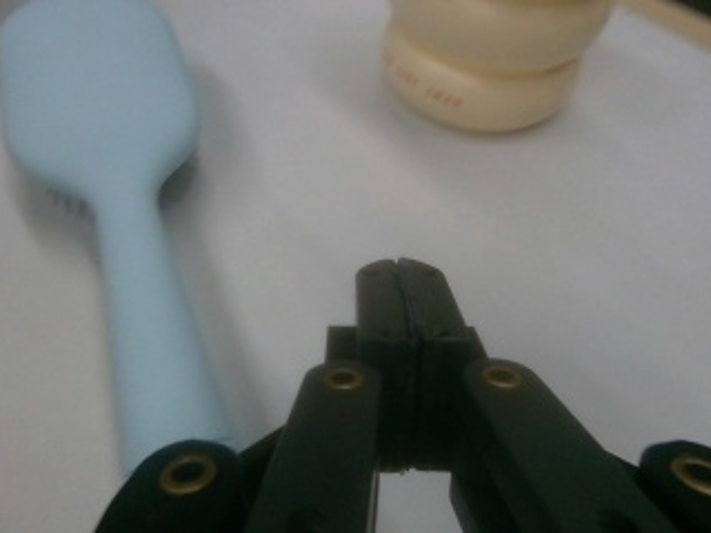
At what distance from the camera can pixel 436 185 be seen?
8.93 inches

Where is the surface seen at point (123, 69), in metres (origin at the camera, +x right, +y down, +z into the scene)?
(-0.095, -0.080, 0.195)

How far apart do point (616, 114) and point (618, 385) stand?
0.551 feet

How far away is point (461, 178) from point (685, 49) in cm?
20.9

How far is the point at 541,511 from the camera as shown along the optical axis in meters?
0.050

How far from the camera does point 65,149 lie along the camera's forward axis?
17.6 centimetres

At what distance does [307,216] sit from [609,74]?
8.47 inches

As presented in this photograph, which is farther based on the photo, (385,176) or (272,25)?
(272,25)

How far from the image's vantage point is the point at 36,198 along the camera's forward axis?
0.660ft

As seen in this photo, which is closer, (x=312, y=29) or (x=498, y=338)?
(x=498, y=338)

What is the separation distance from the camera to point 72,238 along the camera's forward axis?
7.50 inches

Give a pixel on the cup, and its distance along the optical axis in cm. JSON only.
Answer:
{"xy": [489, 67], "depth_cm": 21.2}

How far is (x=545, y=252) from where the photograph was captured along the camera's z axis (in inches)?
8.18

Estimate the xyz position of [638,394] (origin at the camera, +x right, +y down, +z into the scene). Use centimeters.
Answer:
(10.0, 4.5, 17.1)

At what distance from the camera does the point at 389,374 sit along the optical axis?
83 millimetres

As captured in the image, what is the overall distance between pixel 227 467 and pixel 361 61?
27.0 cm

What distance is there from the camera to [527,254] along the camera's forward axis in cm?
20.6

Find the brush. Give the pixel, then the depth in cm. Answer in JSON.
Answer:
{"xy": [98, 101], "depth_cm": 18.6}

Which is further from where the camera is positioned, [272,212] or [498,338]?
[272,212]
